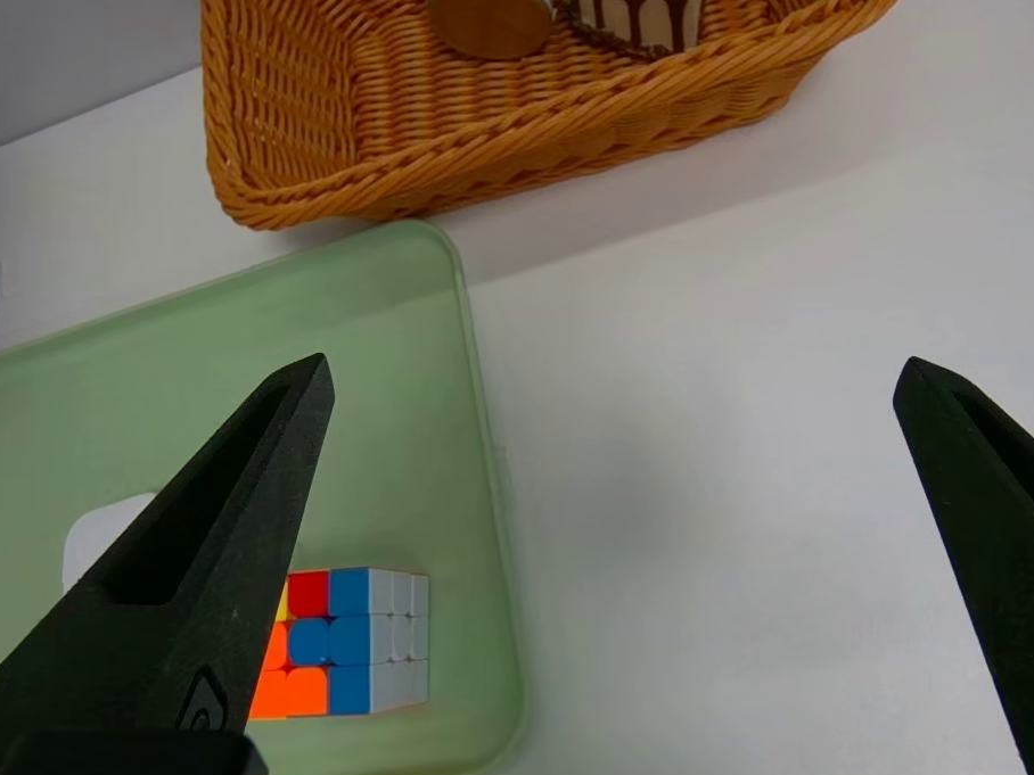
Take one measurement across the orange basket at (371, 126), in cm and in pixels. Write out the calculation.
Actual span ≈ 25.9 cm
Edges: (205, 114), (768, 114)
Span in pixels = 768 - 205 = 563 px
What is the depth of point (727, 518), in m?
0.315
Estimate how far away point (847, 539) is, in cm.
30.0
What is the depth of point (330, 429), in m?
0.375
